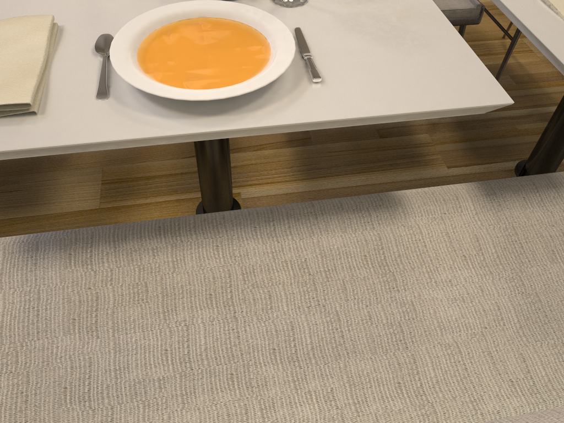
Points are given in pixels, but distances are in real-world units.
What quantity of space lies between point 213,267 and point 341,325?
250 millimetres

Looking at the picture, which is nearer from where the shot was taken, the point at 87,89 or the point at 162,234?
the point at 87,89

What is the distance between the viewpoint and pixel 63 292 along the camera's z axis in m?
0.85

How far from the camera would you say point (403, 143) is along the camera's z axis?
189cm

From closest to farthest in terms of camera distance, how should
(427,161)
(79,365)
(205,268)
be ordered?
(79,365), (205,268), (427,161)

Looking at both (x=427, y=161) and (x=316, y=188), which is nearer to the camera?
(x=316, y=188)

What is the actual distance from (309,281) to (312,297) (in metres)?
0.03

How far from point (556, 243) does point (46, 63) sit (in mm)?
1017

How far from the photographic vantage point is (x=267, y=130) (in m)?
0.79

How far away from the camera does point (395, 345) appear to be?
0.85m

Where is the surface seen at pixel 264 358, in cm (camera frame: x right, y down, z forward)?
(-3, 28, 82)

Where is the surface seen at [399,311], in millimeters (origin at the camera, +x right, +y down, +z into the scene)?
(211, 217, 879)

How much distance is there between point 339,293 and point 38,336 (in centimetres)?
52

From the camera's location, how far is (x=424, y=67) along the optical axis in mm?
887

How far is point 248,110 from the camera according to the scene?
2.58 ft

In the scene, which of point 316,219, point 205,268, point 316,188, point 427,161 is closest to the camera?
point 205,268

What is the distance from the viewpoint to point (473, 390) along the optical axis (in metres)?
0.82

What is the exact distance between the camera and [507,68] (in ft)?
7.42

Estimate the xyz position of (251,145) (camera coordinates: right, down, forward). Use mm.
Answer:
(-116, -174, 1851)

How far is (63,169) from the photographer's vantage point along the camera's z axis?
1.73 meters

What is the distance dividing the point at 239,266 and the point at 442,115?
0.45 meters

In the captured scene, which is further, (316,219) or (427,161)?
(427,161)

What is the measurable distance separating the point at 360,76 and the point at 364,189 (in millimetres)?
891
